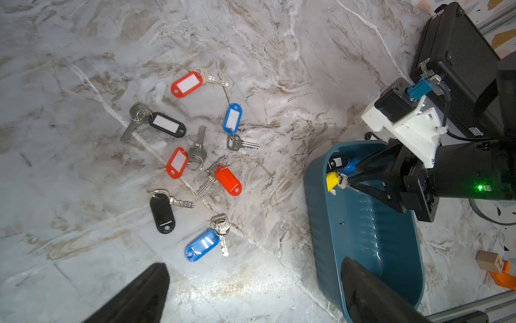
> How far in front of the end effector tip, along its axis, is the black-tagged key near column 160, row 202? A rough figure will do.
about 5 inches
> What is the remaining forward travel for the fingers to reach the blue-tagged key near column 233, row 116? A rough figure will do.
about 9 inches
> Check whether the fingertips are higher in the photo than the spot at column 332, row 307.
yes
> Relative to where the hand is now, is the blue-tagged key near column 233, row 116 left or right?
left
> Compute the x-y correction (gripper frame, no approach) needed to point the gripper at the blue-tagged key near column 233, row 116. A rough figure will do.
left 1 inch; up 1 inch
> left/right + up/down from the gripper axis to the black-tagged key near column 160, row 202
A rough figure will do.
left 5 inches; down 2 inches
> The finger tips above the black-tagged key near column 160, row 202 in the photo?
no
